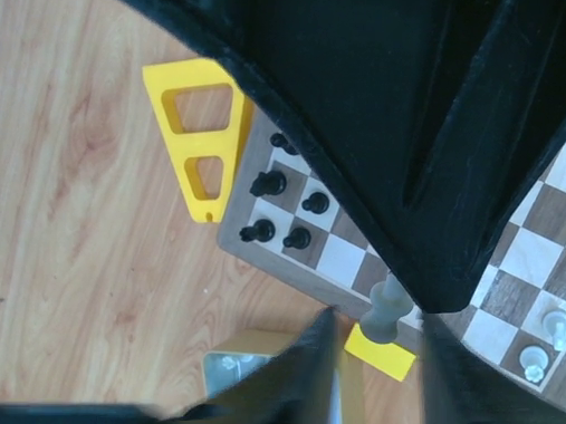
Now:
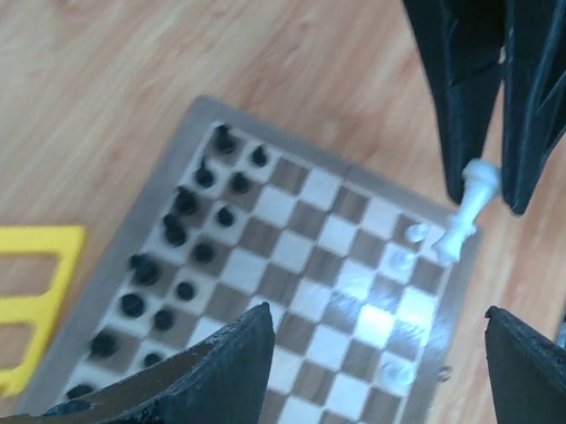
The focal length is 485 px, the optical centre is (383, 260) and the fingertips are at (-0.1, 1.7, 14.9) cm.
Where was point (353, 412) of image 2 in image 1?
[538, 276]
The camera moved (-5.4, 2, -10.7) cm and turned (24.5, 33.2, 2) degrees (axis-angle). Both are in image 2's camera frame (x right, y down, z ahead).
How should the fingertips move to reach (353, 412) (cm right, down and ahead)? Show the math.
Same point in image 1: (538, 276)
Lens distortion: small
Corrected for the turn = (538, 276) rotated by (-24.5, -33.2, -2) degrees = (250, 504)
Disparity in x = 250 - 353 = -103 px
Pixels from centre = 250 - 383 = -133 px
Depth = (focal length × move right - pixels from centre × move ahead) / disparity = (485 × (-5.4) - (-133) × (-10.7)) / (-103) = (-2619 - 1423.1) / (-103) = -4042.1 / (-103) = 39.2 cm
Right of the camera = (x - centre x) × depth / focal length = (353 - 383) × 39.2 / 485 = -2.4 cm
Down from the camera = (y - centre y) × depth / focal length = (412 - 260) × 39.2 / 485 = 12.3 cm
Offset = (right, down, depth) - fingertips = (-2.4, 12.3, 39.2) - (-0.1, 1.7, 14.9) = (-2.3, 10.6, 24.3) cm
Would the fingertips close on that exact spot? no
